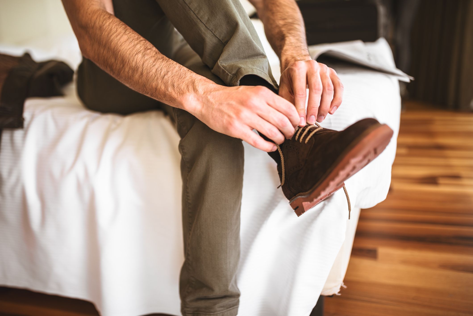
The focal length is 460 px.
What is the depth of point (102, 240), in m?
1.039
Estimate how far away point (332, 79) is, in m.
0.865
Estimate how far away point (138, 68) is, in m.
0.875
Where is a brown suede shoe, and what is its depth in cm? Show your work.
Location: (326, 160)
Endpoints: (281, 186), (388, 126)
Apparent size = sqrt((388 - 281)^2 + (186 - 126)^2) = 123 px
True size: about 20.0 cm
Depth = focal length * true size / apparent size = 460 * 20.0 / 123 = 74.8 cm
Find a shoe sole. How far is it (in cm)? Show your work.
Location: (346, 167)
Endpoints: (295, 212), (389, 128)
Apparent size = sqrt((389 - 295)^2 + (212 - 128)^2) = 126 px
True size: about 19.4 cm
Depth = focal length * true size / apparent size = 460 * 19.4 / 126 = 70.8 cm
